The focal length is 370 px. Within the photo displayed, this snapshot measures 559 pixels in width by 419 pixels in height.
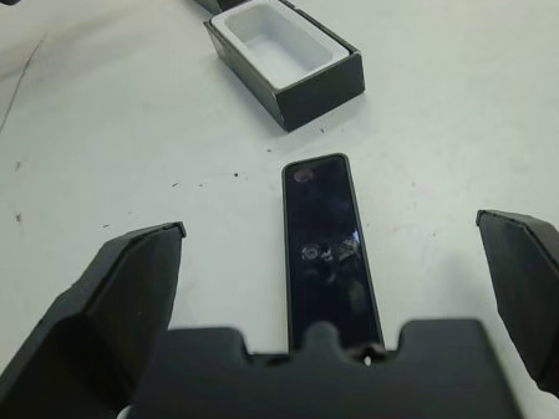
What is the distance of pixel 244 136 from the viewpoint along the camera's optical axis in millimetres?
204

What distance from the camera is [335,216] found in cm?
13.8

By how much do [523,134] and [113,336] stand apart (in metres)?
0.166

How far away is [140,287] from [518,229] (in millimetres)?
96

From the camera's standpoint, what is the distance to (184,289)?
0.504 ft

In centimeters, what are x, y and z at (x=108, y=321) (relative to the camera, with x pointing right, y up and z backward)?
(-3.6, -2.4, -8.1)

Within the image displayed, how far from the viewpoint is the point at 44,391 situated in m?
0.069

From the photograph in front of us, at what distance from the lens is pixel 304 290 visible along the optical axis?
12.2cm

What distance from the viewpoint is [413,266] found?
128 mm

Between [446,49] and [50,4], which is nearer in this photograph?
[446,49]

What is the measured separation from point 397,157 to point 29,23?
43.8 centimetres

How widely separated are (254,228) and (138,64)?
0.193 m

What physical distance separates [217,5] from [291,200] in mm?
205

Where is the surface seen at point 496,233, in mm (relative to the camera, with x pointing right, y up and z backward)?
(62, -6, -99)

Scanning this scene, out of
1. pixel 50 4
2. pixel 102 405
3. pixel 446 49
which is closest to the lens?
pixel 102 405

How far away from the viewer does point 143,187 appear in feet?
0.660

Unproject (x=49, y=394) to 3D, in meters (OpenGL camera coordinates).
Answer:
(-0.042, -0.034, -0.070)

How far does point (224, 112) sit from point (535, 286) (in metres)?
0.186

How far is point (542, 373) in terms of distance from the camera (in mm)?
74

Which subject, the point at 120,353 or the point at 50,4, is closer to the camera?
the point at 120,353

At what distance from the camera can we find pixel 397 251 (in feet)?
0.440

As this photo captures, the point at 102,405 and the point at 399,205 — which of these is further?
the point at 399,205

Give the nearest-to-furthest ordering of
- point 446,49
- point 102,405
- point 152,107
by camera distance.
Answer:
point 102,405 < point 446,49 < point 152,107
